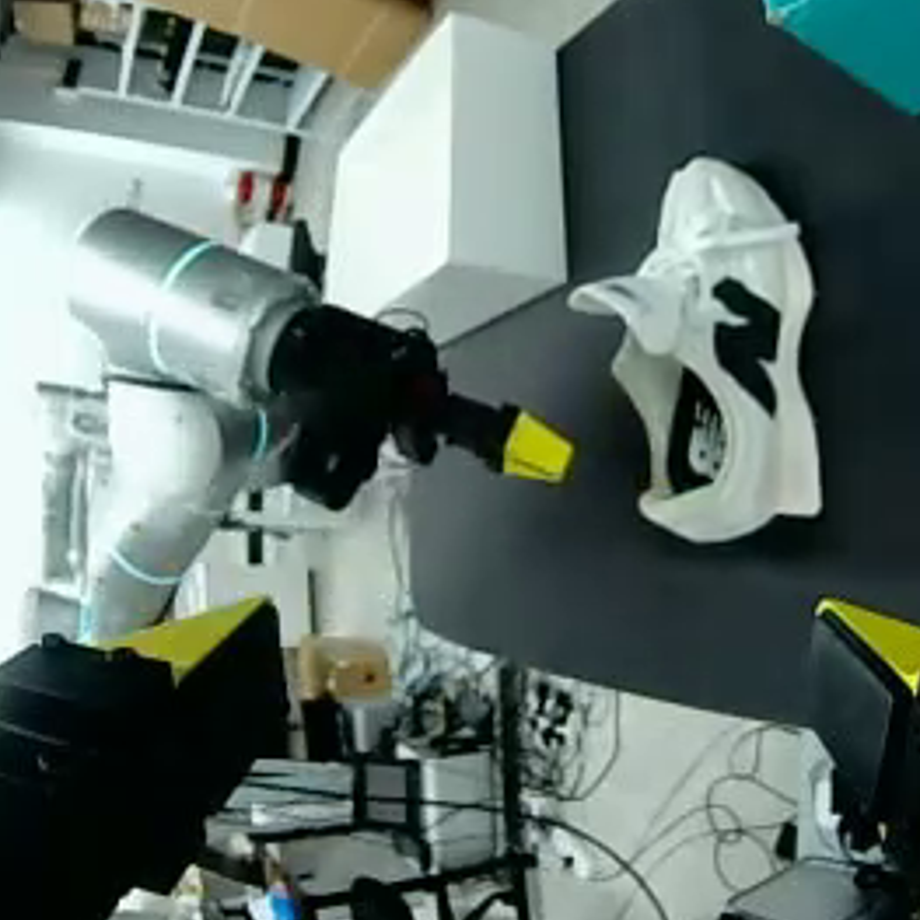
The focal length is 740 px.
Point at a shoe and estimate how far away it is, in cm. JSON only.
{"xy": [715, 386], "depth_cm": 46.9}
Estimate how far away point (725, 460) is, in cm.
47.0
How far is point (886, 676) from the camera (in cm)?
8.1
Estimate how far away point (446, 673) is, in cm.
222.0
